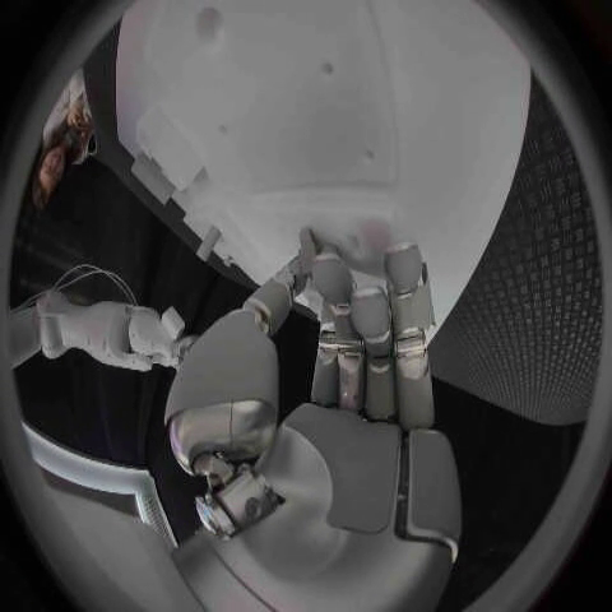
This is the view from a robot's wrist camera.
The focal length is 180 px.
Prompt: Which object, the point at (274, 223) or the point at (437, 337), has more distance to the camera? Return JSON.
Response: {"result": "point at (437, 337)"}

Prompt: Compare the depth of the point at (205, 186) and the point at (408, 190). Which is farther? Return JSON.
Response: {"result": "point at (205, 186)"}

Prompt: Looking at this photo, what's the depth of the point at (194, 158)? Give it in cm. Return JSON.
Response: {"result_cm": 11.3}

